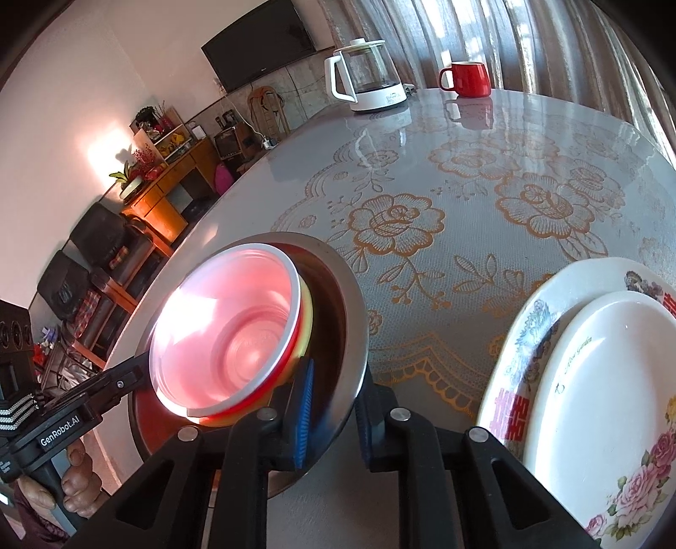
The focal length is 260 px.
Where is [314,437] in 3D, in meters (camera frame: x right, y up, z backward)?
(-0.007, -0.054, -0.088)

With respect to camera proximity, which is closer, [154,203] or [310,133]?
[310,133]

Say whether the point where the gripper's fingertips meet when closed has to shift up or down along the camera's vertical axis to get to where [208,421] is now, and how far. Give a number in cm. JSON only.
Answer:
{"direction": "down", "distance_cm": 2.2}

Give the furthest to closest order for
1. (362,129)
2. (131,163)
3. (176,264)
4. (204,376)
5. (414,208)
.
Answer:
(131,163) > (362,129) > (176,264) > (414,208) > (204,376)

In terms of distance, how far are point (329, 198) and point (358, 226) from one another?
7.2cm

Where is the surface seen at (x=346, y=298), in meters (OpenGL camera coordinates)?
(0.007, -0.001, -0.123)

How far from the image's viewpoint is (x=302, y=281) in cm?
13.5

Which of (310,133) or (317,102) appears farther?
(317,102)

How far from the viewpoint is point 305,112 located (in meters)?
1.732

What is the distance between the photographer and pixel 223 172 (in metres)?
2.262

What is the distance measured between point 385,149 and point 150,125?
3.136 metres

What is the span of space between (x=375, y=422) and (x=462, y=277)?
0.424 feet

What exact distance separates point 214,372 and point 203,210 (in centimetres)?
290.4

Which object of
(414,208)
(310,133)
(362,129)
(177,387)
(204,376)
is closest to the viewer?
(177,387)

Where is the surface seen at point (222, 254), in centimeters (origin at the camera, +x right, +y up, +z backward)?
(-7.2, 2.7, -16.0)

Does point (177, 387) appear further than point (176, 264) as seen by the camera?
No

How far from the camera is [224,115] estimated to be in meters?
1.921

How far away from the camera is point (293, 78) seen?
1485 millimetres

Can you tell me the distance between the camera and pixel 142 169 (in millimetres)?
1952

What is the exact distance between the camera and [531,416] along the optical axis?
0.071 metres

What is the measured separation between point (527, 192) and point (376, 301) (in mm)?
191

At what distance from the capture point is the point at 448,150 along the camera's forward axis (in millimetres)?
269

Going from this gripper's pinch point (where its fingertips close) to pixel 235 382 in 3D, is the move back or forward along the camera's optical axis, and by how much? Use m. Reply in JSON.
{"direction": "forward", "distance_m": 0.027}

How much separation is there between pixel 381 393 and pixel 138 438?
0.150 metres

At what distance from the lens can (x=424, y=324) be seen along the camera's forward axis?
15.5 centimetres

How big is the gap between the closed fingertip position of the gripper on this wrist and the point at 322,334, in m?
0.019

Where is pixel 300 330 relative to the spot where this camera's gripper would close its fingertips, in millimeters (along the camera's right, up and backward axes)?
(-16, 20, 12)
